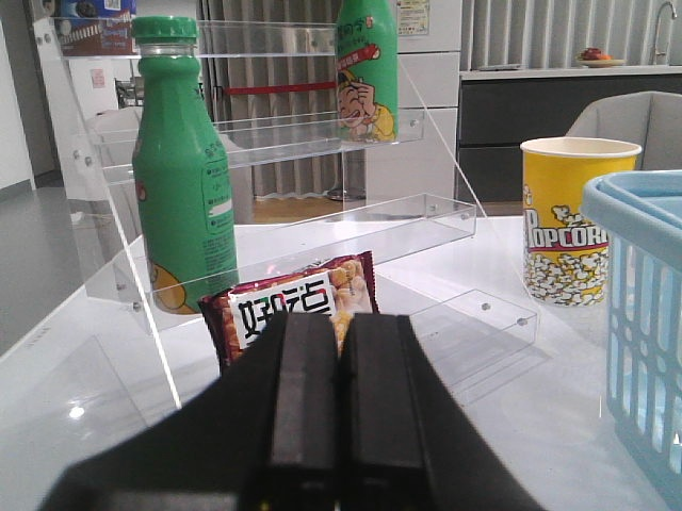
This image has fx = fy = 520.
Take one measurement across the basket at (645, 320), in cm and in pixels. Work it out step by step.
Physical size ≈ 20.2 cm
Edge pixels: (631, 171), (631, 454)
Size in pixels = 454 - 171 = 283 px
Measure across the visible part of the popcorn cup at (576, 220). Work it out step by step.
Physical size ≈ 20.0 cm
Edge pixels: (572, 306), (581, 137)
Size in pixels = √((581 - 572)² + (306 - 137)²) = 169 px
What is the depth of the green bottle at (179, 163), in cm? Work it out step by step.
Physical size ≈ 6.4 cm
Edge pixels: (133, 169), (227, 157)
Size in pixels = √((227 - 133)² + (169 - 157)²) = 95 px
Depth = focal length · physical size / size in pixels = 520 · 6.4 / 95 = 35.0 cm
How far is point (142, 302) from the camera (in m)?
0.35
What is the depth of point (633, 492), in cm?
34.2
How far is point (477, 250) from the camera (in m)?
0.79
